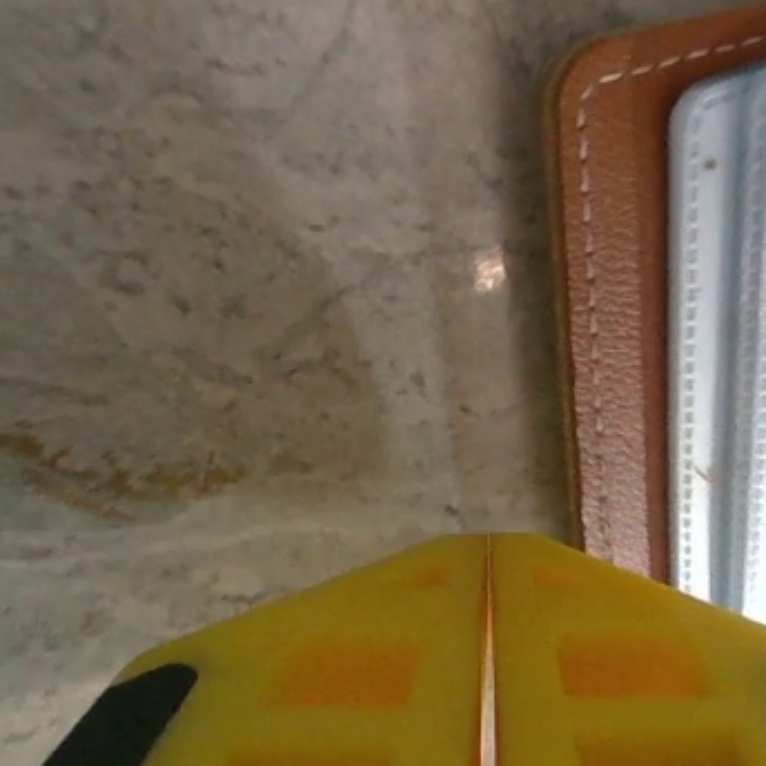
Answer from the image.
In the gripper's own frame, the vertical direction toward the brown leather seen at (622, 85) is up.
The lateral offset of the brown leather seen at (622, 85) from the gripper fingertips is 1.1 centimeters right.
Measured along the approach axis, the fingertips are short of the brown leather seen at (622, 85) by 0.7 centimeters.
